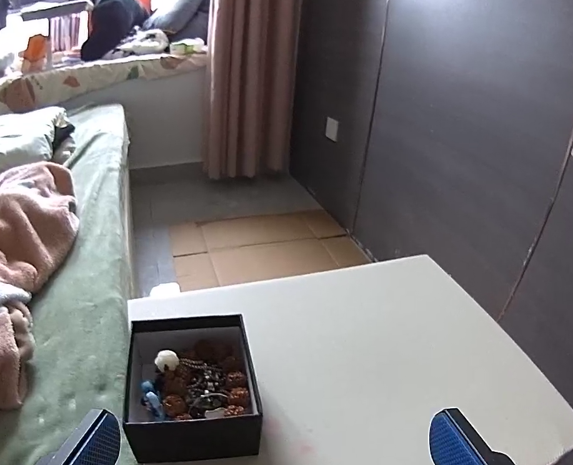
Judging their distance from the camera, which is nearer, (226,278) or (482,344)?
(482,344)

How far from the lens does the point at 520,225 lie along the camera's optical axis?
756 millimetres

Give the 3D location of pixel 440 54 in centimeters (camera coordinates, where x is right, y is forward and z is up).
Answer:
(41.8, 92.5, 50.7)

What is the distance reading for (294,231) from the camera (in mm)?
1517

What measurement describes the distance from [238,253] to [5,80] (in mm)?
1383

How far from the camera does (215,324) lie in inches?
13.42

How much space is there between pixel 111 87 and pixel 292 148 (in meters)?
0.959

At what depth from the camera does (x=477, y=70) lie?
816 mm

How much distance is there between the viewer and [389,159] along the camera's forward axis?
4.009 feet

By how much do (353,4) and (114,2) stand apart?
1222 mm

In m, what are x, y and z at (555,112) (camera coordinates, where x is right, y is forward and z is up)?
(0.549, 0.628, 0.277)

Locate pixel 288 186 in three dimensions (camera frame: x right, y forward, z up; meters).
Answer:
(0.010, 1.904, 0.227)

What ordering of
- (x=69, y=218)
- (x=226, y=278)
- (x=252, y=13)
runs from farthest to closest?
(x=252, y=13) > (x=226, y=278) > (x=69, y=218)

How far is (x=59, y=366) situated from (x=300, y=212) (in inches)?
55.04

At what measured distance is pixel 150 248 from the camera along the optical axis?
135.1cm

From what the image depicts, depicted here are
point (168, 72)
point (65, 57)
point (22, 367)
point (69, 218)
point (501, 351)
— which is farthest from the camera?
point (65, 57)

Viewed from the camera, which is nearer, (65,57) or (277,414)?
(277,414)

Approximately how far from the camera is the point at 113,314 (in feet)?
1.350

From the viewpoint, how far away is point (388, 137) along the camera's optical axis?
3.967ft

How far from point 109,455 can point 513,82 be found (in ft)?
3.093

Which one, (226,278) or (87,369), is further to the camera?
(226,278)

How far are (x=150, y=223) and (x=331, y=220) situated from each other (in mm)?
756

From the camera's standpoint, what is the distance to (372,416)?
318 mm
